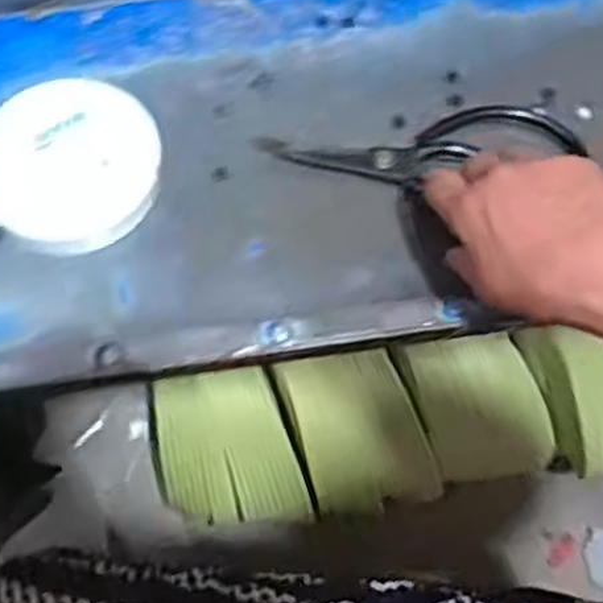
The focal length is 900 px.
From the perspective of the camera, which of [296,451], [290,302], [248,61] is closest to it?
[290,302]

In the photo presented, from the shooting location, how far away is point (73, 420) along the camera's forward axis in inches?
40.53

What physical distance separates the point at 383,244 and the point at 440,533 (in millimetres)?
559

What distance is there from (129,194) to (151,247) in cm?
3.2

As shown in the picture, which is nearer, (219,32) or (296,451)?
(219,32)

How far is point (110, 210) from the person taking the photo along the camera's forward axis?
498mm

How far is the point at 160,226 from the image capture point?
50.9 cm

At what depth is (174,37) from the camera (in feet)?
1.811

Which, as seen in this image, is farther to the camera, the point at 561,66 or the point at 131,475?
the point at 131,475

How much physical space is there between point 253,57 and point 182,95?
52 mm

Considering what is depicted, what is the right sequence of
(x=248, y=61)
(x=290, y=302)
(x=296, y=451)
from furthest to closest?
1. (x=296, y=451)
2. (x=248, y=61)
3. (x=290, y=302)

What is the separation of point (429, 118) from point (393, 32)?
6.4cm

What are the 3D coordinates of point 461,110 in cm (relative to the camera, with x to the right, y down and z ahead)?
(9.9, -11.9, 55.6)

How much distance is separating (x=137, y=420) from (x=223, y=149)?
0.587m

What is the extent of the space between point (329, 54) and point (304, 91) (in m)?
0.032

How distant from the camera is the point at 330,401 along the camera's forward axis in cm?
98.5

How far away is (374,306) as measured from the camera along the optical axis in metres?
0.497

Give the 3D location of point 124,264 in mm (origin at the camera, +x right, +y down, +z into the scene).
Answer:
(-99, -21, 497)

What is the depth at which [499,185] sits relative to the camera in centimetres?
43.7

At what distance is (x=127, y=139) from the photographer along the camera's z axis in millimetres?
499

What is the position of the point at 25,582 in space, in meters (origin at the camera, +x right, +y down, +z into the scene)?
(-0.156, 0.156, 0.516)

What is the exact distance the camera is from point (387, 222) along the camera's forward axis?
0.510 meters

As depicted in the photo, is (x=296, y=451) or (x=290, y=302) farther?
(x=296, y=451)
